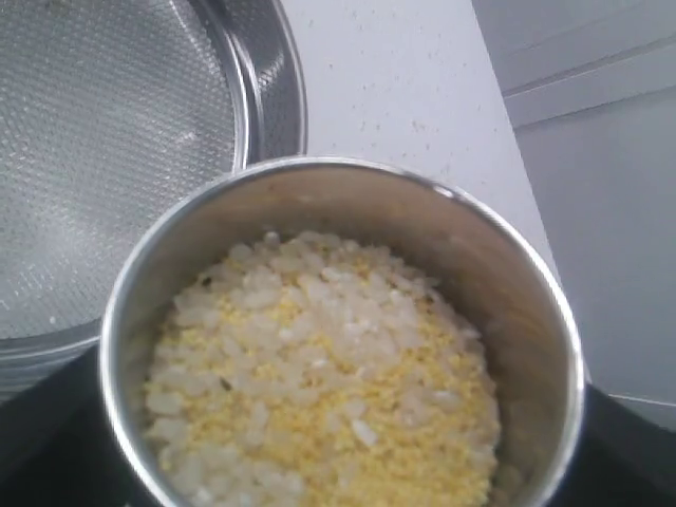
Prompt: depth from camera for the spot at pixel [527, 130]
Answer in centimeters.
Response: Roughly 91.6 centimeters.

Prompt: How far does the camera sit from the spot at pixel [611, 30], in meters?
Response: Roughly 0.770 meters.

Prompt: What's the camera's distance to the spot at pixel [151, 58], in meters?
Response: Roughly 0.250 meters.

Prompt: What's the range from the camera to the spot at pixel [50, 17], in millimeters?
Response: Roughly 225 millimeters.

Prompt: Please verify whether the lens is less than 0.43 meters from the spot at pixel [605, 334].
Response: No.

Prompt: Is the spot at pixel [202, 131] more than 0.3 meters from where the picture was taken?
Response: No.

